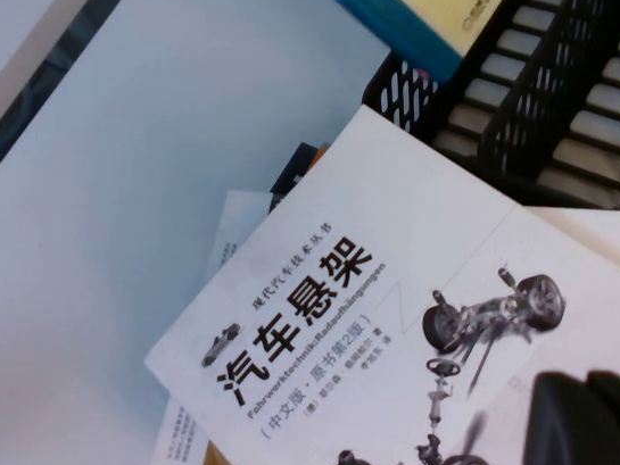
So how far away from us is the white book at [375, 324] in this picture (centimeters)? It's 33.2 cm away.
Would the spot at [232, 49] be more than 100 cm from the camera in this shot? no
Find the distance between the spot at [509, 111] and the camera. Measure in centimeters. Looks like 40.8 cm.
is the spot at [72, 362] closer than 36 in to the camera yes
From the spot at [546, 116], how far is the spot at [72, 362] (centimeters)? Straight line: 38.9 cm.
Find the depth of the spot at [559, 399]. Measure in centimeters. Somewhere near 10.4 cm.
